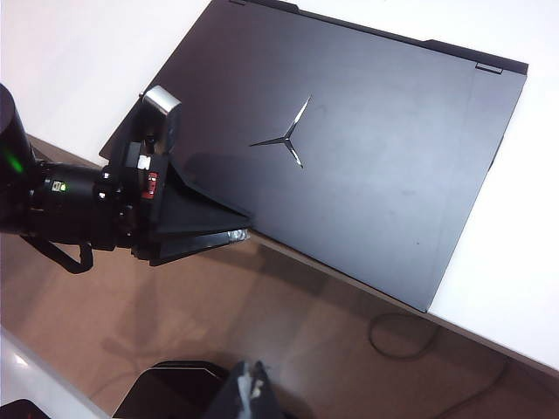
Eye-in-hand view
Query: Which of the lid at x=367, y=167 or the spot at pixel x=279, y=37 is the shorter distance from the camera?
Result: the lid at x=367, y=167
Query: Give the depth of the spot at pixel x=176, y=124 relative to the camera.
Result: 34.4 centimetres
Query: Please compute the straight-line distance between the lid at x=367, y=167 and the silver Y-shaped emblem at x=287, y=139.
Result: 8.4 centimetres
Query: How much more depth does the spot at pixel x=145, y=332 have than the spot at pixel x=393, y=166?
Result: 79.1 centimetres
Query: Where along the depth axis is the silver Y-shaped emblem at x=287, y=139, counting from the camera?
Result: 39.5 centimetres
